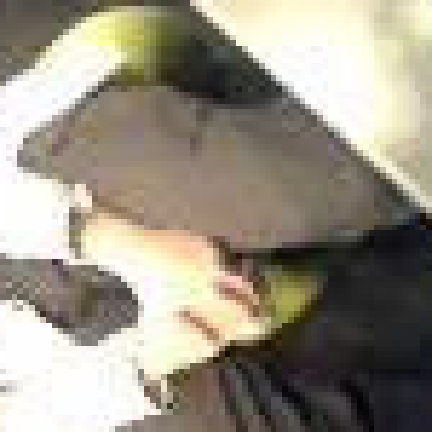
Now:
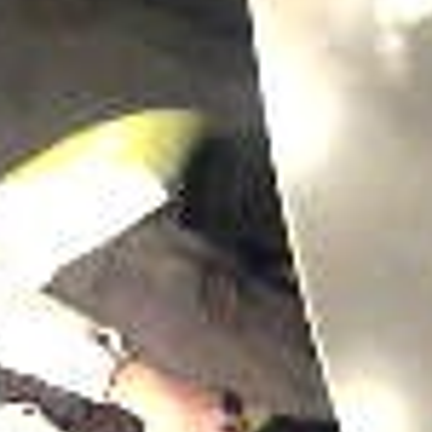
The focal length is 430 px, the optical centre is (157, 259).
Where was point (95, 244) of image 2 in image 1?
[56, 111]
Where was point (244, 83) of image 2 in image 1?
hidden
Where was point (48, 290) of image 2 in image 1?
[18, 163]
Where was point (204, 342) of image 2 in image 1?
[165, 166]
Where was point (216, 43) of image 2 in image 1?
out of view
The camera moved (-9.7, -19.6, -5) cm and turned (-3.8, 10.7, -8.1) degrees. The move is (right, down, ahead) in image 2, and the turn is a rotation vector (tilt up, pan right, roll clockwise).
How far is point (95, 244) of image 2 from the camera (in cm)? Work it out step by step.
In image 1: (56, 111)
Lens distortion: too large to triangulate
Depth ≈ 46.9 cm
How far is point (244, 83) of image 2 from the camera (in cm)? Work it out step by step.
In image 1: hidden, so can't triangulate
Depth ≈ 86.9 cm
